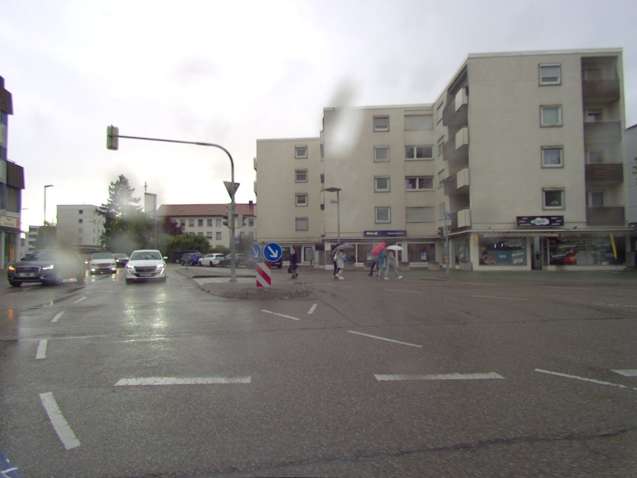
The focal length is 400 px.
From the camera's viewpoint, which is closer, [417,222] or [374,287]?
[374,287]

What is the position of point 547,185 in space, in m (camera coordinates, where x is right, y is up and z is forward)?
(15.13, 3.48, 27.41)

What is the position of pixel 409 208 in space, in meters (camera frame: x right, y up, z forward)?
(8.16, 2.71, 36.64)

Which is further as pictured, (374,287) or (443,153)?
(443,153)

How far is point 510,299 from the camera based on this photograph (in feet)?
36.0

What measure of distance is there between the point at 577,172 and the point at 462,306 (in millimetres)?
23218

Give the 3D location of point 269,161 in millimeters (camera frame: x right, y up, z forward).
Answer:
(-5782, 8800, 46171)

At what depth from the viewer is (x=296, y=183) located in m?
46.1

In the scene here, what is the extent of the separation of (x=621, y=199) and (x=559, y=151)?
4904 millimetres

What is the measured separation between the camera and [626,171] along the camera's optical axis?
27457 mm

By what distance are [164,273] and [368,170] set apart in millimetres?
23487

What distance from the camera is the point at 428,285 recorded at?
14.8m

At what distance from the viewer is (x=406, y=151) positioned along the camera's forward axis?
3722 cm

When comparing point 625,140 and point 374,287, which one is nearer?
point 374,287

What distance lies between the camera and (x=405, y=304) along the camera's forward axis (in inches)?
401

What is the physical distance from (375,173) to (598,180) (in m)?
16.2

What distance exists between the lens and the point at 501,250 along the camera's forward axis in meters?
27.4

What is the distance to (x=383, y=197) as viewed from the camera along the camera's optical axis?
36639 millimetres

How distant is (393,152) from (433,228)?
25.0 ft

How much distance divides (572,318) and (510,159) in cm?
2196

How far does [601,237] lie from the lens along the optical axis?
2738 centimetres

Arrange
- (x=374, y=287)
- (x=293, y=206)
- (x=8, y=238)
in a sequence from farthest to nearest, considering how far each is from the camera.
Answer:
(x=293, y=206), (x=8, y=238), (x=374, y=287)

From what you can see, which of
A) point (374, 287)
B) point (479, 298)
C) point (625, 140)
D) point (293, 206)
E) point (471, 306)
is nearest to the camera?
point (471, 306)
